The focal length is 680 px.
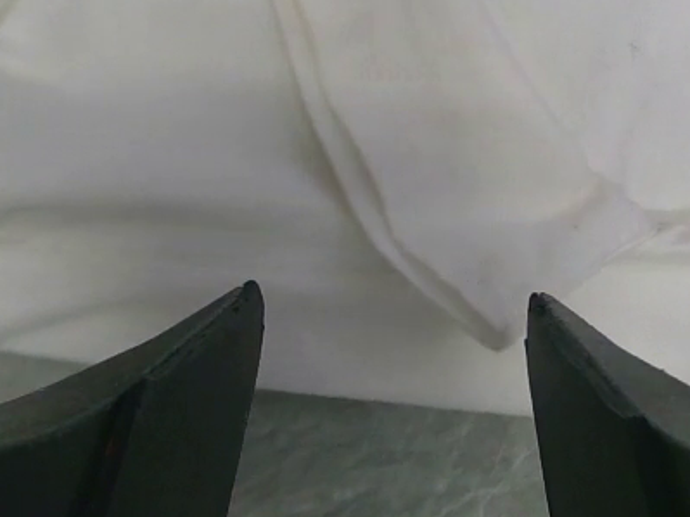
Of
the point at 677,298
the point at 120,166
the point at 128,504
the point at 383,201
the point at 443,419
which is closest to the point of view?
the point at 128,504

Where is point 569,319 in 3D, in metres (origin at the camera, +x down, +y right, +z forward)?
(0.011, 0.041, 0.121)

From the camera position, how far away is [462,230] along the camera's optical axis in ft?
0.686

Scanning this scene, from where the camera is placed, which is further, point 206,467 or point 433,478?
point 433,478

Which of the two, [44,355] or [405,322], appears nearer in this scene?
[44,355]

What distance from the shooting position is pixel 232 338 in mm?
131

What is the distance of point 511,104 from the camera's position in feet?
0.672

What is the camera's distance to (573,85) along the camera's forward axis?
0.691 ft

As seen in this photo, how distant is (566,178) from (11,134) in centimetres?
16.0

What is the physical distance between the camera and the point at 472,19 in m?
0.195

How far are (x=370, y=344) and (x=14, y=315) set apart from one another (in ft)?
0.311

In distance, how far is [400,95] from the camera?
193 mm

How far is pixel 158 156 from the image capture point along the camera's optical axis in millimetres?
175

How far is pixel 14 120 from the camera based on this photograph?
0.164 m

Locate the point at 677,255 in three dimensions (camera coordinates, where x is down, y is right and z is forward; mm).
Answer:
(-1, 123, 239)

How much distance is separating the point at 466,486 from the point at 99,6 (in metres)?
0.183

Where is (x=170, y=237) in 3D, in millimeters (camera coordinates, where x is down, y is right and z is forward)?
(-6, -45, 181)

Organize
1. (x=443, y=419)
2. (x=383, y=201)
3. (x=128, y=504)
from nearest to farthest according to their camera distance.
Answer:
(x=128, y=504)
(x=383, y=201)
(x=443, y=419)

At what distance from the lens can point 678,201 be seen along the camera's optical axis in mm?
234

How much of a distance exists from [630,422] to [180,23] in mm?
140

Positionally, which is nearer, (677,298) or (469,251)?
(469,251)

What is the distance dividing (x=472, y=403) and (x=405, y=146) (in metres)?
0.090

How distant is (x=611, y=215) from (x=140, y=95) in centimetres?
15.5
